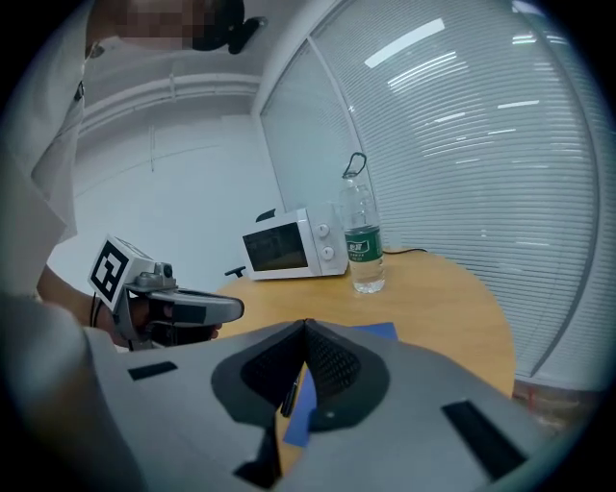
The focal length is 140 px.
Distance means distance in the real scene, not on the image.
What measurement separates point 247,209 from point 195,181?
27.41 inches

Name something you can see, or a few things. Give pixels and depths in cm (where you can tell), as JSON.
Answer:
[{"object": "bottle", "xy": [365, 240], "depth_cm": 32.2}, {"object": "notebook", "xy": [376, 332]}, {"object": "pen", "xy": [288, 395]}, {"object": "microwave", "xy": [288, 244], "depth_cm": 51.9}, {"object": "table", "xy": [443, 298]}]

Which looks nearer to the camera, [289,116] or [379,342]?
[379,342]

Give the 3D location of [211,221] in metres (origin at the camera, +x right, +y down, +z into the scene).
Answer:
(-1.077, -0.285, 1.427)

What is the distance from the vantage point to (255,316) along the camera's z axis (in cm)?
38.0

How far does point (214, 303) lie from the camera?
13.3cm

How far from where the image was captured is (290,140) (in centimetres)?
115.9

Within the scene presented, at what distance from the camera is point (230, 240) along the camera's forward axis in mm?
1548

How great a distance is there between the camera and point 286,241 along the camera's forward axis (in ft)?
1.698

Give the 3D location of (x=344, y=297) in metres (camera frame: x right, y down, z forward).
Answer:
(0.098, 0.137, 0.375)

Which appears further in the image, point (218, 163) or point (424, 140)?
point (218, 163)

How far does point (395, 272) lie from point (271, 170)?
66.25 inches

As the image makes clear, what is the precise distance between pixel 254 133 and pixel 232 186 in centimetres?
85.6

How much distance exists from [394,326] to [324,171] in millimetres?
1024

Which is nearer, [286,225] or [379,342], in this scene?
[379,342]

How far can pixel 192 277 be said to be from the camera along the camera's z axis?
1.322m

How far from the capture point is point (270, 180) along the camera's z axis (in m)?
1.637

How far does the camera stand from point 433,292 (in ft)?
0.896
